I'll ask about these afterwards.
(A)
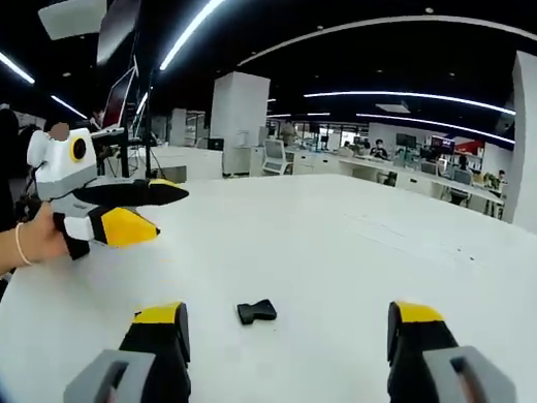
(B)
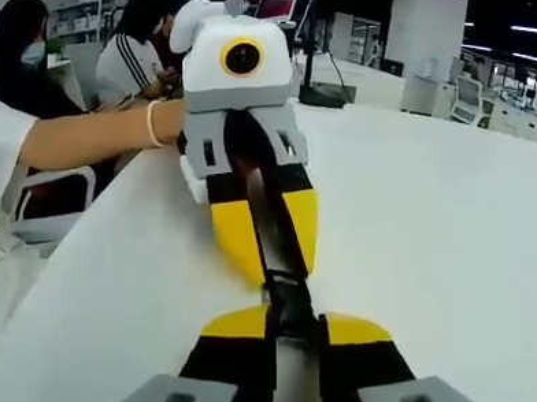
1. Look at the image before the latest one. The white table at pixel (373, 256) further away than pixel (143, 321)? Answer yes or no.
Yes.
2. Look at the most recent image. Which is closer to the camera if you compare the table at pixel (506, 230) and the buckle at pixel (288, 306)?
buckle
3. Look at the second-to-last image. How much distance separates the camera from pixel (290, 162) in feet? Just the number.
11.4
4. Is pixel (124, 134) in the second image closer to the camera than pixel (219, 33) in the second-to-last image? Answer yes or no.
Yes.
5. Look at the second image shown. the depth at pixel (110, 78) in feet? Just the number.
3.6
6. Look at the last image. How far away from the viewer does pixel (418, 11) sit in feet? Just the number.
11.2
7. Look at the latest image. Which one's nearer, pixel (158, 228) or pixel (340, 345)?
pixel (340, 345)
